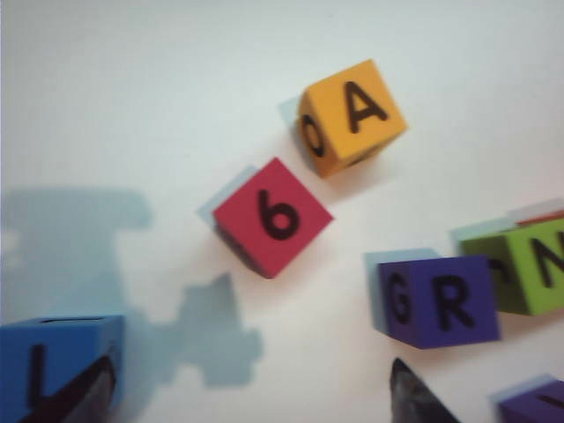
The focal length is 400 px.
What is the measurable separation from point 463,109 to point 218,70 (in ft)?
0.622

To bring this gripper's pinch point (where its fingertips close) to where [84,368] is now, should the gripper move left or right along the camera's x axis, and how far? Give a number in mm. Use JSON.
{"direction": "left", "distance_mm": 93}

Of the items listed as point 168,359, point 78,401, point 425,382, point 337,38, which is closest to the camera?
point 78,401

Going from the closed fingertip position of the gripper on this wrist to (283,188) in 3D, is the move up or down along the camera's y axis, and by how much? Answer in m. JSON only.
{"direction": "up", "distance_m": 0.052}

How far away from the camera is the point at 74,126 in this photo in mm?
267

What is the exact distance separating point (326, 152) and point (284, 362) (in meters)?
0.140

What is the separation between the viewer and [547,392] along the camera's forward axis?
0.899 ft

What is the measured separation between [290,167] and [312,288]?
0.283 ft

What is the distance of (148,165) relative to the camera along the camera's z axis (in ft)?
0.887

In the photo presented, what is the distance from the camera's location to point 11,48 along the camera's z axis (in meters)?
0.268

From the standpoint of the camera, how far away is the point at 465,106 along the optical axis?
314 millimetres

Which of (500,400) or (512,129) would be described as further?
(512,129)

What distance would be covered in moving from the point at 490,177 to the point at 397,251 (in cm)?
9.6

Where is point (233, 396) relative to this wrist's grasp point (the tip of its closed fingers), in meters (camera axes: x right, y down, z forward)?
(-0.027, 0.079, 0.162)

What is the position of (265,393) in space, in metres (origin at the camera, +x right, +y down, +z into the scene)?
(-0.015, 0.117, 0.259)

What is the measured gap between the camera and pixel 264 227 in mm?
225

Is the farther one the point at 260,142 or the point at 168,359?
the point at 260,142

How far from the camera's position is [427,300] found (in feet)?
0.761

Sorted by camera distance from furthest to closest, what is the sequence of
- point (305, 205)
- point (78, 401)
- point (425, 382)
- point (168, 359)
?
point (425, 382), point (168, 359), point (305, 205), point (78, 401)

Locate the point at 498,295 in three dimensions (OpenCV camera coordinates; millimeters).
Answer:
(139, 55, 268)

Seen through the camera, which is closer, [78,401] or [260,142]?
[78,401]

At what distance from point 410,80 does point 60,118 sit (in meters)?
0.252

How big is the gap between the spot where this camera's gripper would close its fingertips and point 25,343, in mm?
161

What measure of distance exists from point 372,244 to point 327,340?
0.074 m

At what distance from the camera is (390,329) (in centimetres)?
26.9

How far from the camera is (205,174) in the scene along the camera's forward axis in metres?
0.275

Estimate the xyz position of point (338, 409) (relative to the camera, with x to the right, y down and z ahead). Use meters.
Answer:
(0.032, 0.129, 0.265)
